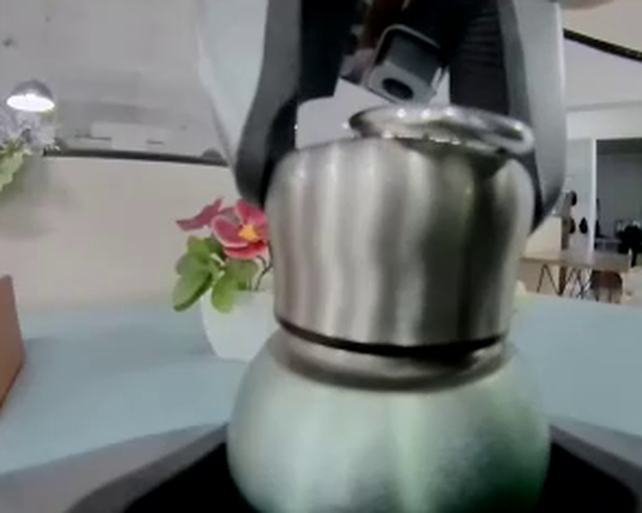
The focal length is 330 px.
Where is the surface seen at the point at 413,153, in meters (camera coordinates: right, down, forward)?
(0.015, -0.017, 0.051)

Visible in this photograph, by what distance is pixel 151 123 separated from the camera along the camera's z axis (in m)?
5.09

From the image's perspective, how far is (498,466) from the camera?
0.06 meters

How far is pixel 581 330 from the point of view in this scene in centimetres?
34.9

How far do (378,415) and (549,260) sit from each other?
71.99 inches

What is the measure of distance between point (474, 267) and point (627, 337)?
44.3 centimetres

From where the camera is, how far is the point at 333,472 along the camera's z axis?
0.06 m

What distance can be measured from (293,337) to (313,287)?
16mm

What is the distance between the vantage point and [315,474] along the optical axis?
63mm

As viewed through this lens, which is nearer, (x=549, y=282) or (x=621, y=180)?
(x=549, y=282)

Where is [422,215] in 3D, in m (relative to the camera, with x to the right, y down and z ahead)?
(0.019, -0.008, 0.059)

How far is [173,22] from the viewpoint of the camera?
3.11 m

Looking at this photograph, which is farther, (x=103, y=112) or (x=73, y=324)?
(x=103, y=112)

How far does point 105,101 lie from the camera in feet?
14.20

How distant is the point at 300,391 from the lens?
2.77 inches

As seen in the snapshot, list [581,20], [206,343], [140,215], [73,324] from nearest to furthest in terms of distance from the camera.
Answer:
[206,343] < [73,324] < [140,215] < [581,20]

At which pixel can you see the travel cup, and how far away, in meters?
[391, 433], 0.061 meters

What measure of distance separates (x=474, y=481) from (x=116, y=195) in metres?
0.62
